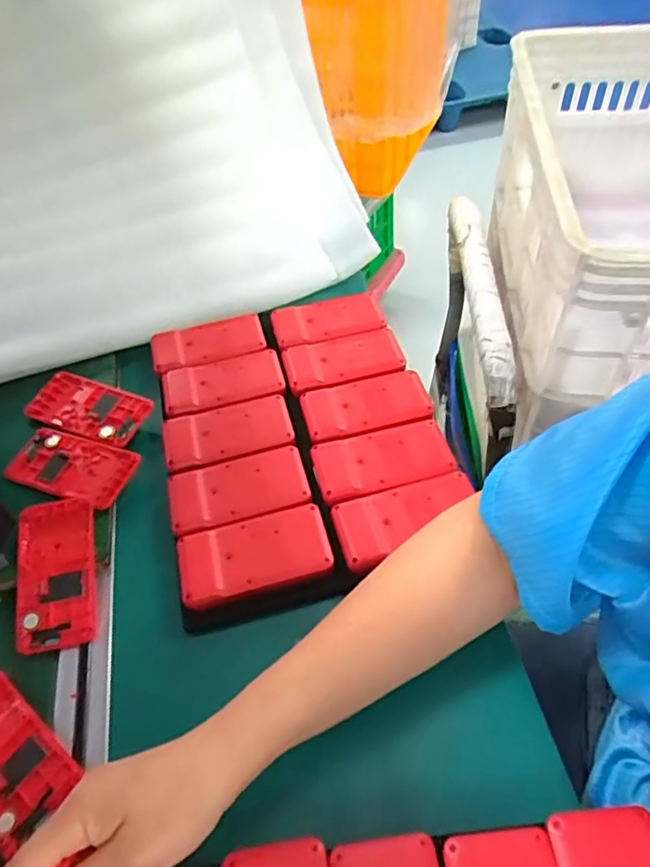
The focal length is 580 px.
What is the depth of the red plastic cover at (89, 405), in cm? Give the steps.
Edge pixels: (38, 391), (142, 425)
Real size: about 10.9 cm
Size in the image = sqrt((142 - 38)^2 + (425 - 391)^2) = 109 px
Distance = focal length * real size / size in the image = 580 * 10.9 / 109 = 58.0 cm
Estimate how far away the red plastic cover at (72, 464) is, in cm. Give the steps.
Edge pixels: (18, 451), (126, 487)
Real size: about 10.4 cm
Size in the image = sqrt((126 - 18)^2 + (487 - 451)^2) = 114 px
Distance = focal length * real size / size in the image = 580 * 10.4 / 114 = 52.9 cm
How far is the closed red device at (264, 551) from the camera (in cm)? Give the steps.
Edge pixels: (179, 579), (327, 537)
Real size: about 12.7 cm
Size in the image = sqrt((327 - 179)^2 + (579 - 537)^2) = 154 px
Distance = focal length * real size / size in the image = 580 * 12.7 / 154 = 47.8 cm
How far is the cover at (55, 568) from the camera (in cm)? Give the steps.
Edge pixels: (56, 500), (55, 651)
Real size: about 12.4 cm
Size in the image = sqrt((56 - 55)^2 + (651 - 500)^2) = 151 px
Distance = focal length * real size / size in the image = 580 * 12.4 / 151 = 47.6 cm
